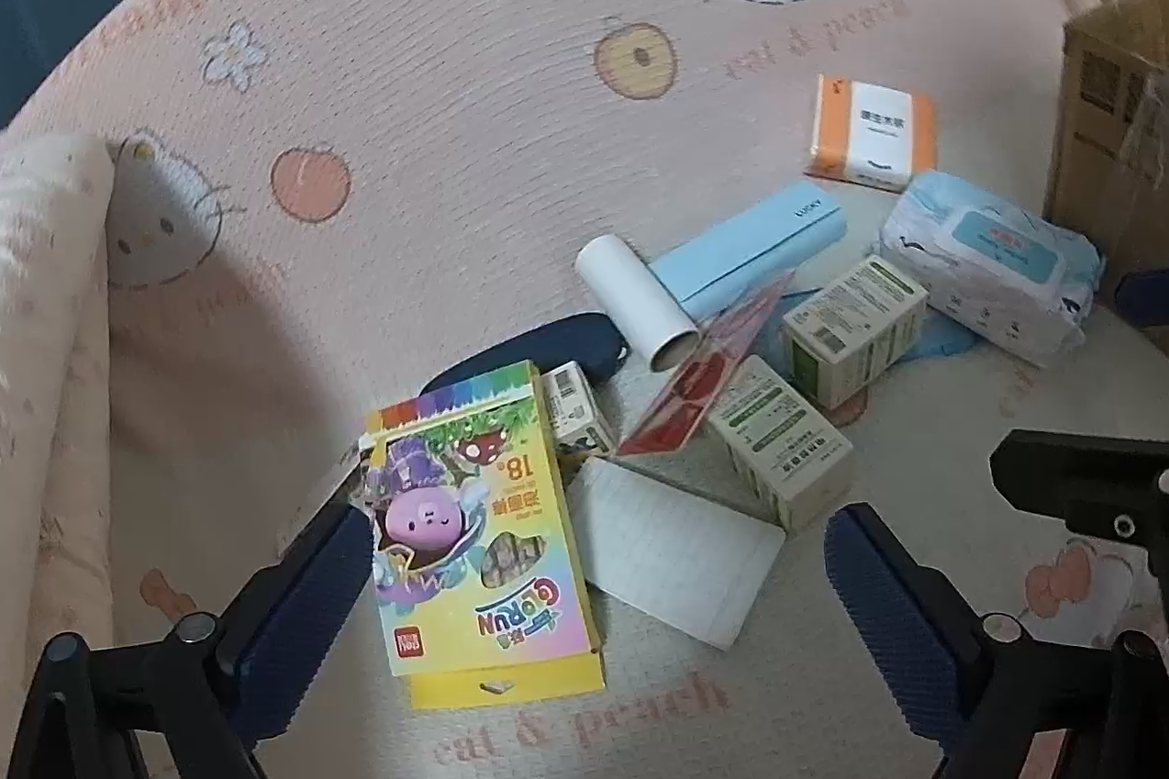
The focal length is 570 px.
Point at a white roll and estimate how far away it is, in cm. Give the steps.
Location: (638, 303)
Edges: (613, 320), (660, 283)
Size in the image = √((660 − 613)² + (320 − 283)²) = 60 px
Actual size ≈ 3.8 cm
Distance = focal length × actual size / size in the image = 570 × 3.8 / 60 = 36.1 cm
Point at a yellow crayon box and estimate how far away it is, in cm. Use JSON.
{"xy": [482, 537], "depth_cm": 27.9}
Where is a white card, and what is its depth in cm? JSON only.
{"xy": [679, 560], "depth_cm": 27.9}
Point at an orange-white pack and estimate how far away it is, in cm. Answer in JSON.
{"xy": [873, 133], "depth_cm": 37.8}
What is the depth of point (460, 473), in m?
0.295
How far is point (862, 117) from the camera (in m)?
0.380
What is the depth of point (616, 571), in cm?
28.5
